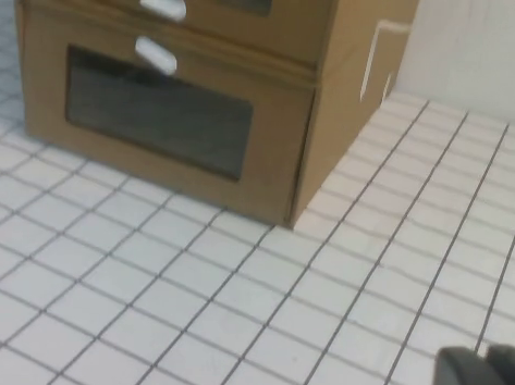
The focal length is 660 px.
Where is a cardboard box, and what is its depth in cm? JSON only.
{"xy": [252, 125], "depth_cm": 53.5}
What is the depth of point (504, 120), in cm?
78.0
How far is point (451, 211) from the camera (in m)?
0.627
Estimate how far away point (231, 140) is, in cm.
55.3
